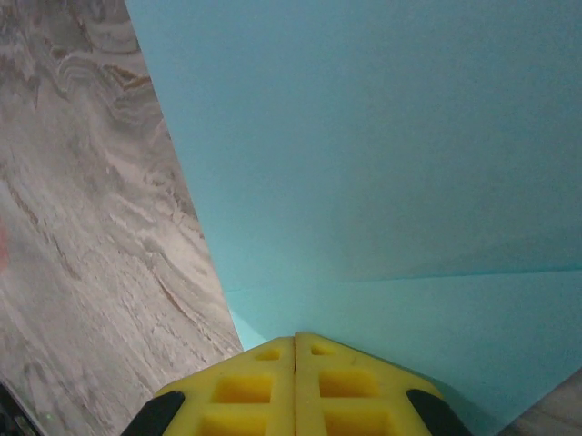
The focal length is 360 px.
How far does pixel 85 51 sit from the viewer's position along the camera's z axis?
5.37 inches

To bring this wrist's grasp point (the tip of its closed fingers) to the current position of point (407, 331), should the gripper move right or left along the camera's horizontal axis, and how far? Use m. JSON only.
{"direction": "right", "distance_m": 0.023}

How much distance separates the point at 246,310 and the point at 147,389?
90 millimetres

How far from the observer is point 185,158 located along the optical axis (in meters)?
0.109

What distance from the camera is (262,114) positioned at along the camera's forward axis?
86 millimetres

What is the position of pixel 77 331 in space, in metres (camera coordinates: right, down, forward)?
(-0.122, 0.065, 0.201)

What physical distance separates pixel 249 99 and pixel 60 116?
0.404ft

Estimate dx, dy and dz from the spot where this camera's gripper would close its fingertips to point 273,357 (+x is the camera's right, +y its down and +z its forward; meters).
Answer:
(-0.005, -0.004, -0.013)

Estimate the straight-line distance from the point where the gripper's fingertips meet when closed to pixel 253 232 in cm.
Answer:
3.4

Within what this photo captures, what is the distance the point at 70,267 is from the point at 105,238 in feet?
0.173

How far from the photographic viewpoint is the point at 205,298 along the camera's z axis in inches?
4.64

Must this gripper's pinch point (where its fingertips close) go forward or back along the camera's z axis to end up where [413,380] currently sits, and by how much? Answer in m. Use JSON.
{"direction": "back", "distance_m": 0.027}

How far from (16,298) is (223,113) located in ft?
0.909

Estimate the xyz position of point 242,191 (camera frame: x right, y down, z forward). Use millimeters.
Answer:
(-13, -7, 95)

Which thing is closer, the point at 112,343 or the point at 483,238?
the point at 483,238

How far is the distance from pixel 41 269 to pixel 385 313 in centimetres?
22.8

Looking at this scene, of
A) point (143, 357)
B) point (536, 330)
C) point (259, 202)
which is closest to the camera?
point (536, 330)

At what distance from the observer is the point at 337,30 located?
0.230ft

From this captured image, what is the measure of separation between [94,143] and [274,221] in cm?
10.1

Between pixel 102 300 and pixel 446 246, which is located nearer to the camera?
pixel 446 246

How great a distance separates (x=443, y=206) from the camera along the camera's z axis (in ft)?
0.211

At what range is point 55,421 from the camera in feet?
0.882

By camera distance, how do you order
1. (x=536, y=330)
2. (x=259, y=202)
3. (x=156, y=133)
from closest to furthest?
(x=536, y=330), (x=259, y=202), (x=156, y=133)

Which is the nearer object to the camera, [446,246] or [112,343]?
[446,246]

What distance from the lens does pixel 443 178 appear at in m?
0.063

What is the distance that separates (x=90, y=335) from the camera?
19.0 centimetres

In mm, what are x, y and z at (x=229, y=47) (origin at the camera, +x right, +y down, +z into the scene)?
(-16, -43, 88)
